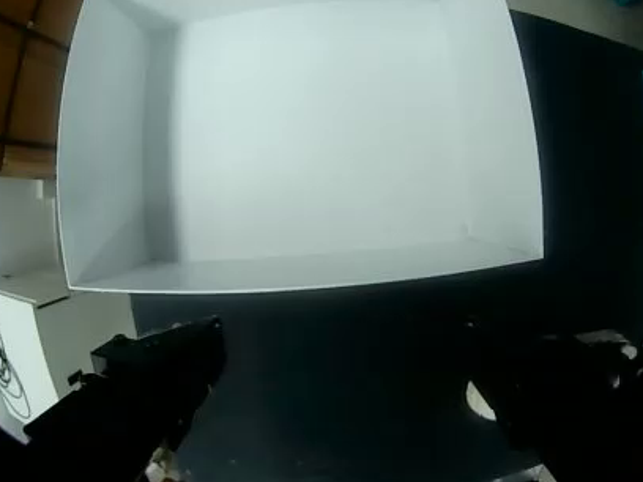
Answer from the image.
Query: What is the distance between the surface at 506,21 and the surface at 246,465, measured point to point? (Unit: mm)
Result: ~582 mm
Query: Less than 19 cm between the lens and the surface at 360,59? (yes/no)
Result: No.
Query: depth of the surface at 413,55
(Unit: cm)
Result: The camera is 31.6 cm from the surface at 413,55.
